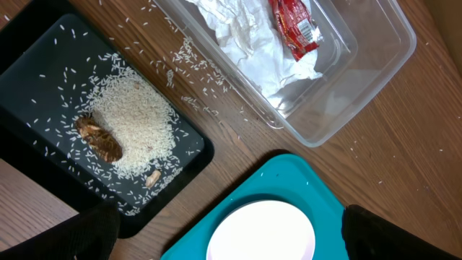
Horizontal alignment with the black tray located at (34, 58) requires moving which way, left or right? Left
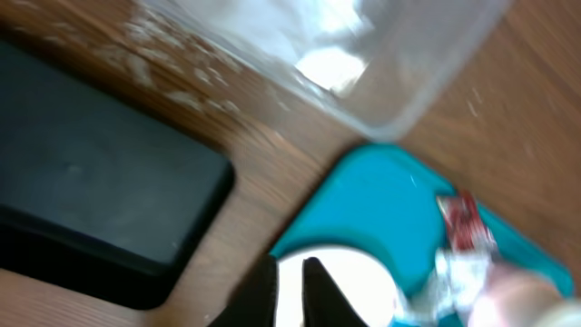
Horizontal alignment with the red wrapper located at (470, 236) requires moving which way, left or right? Right
